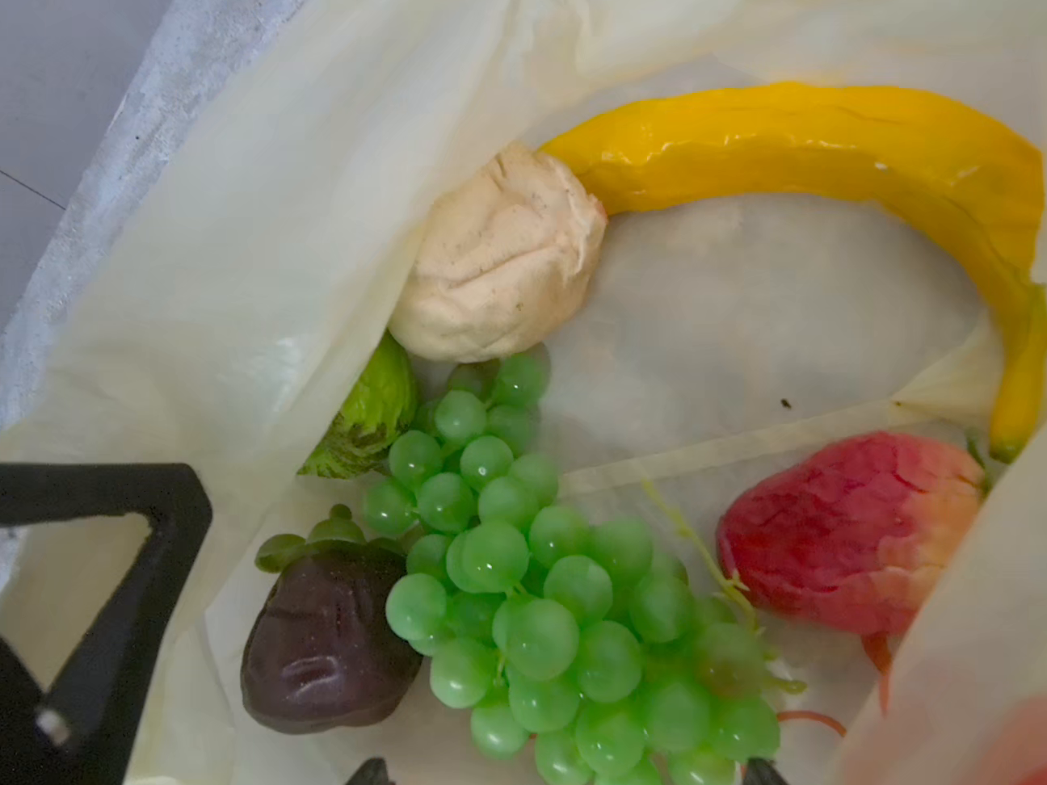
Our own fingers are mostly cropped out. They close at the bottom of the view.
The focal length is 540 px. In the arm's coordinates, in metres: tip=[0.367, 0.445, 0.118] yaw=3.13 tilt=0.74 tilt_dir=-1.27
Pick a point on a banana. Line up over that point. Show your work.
Banana: at (820, 153)
Spot straight below the gripper: (616, 730)
Gap right in the picture ≈ 0.063 m
Gap up in the picture ≈ 0.156 m
Picture right, in the arm's axes = (cos(yaw), sin(yaw)) = (cos(3.13), sin(3.13)) = (-1.000, 0.012)
Picture up, in the arm's axes = (-sin(yaw), cos(yaw)) = (-0.012, -1.000)
Move = gap right × picture right + gap up × picture up = 0.063 × (-1.000, 0.012) + 0.156 × (-0.012, -1.000) = (-0.065, -0.155) m
Target = tip + move = (0.367, 0.445) + (-0.065, -0.155) = (0.302, 0.290) m
Distance to move = √((-0.065)² + (-0.155)²) = 0.168 m
Lined up to begin with (within 0.02 m)? 0.168 ≥ 0.02, so no
